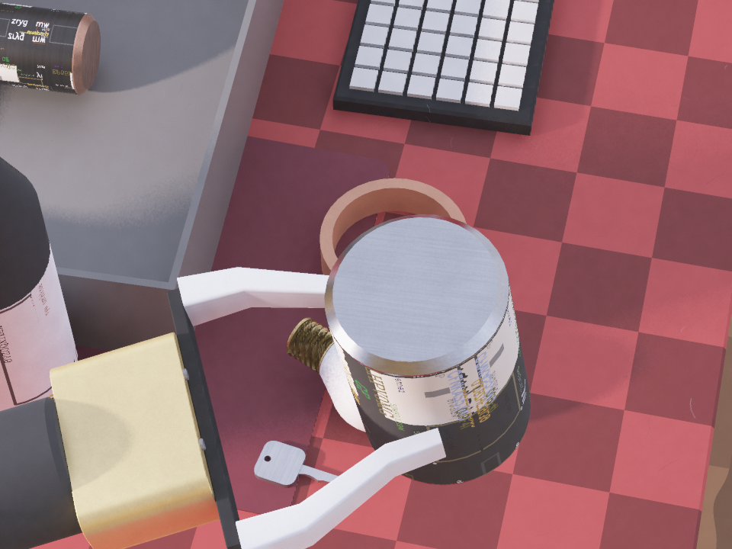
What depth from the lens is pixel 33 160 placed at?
50.90 inches

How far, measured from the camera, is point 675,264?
1242 mm

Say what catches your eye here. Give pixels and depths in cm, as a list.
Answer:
- key (286, 466): 115.9 cm

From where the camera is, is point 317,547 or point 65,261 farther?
point 65,261

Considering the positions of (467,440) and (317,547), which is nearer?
(467,440)

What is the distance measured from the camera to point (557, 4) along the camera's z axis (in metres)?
1.368

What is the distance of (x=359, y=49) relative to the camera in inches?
52.19

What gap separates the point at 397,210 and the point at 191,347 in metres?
0.433

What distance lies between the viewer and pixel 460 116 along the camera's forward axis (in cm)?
129.7

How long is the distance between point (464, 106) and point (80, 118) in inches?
9.87

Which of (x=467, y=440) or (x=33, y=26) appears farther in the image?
(x=33, y=26)

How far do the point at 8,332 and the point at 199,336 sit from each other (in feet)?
0.572

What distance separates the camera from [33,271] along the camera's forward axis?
3.436ft

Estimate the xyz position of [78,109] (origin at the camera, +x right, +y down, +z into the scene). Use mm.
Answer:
(-189, -108, 1317)

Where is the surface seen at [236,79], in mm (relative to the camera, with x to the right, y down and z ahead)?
(-80, -121, 1244)

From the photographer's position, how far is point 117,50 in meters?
1.346

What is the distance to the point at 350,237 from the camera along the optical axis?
1.257 m

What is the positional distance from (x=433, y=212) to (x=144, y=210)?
18.2cm
